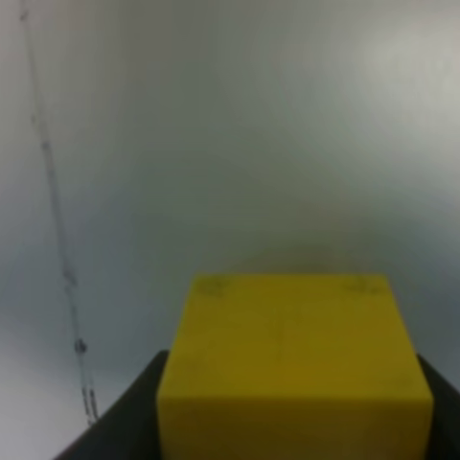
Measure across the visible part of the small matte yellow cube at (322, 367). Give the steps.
True size ~ 4.5 cm
Edges: (165, 367), (420, 367)
Size in pixels = 420 - 165 = 255 px
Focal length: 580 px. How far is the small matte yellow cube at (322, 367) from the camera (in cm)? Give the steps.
Distance = focal length * true size / size in pixels = 580 * 4.5 / 255 = 10.2 cm
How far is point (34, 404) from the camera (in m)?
0.17
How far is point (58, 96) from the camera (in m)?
0.14
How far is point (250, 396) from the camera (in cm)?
9.6
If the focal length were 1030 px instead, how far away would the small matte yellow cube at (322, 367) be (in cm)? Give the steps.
Distance = focal length * true size / size in pixels = 1030 * 4.5 / 255 = 18.2 cm
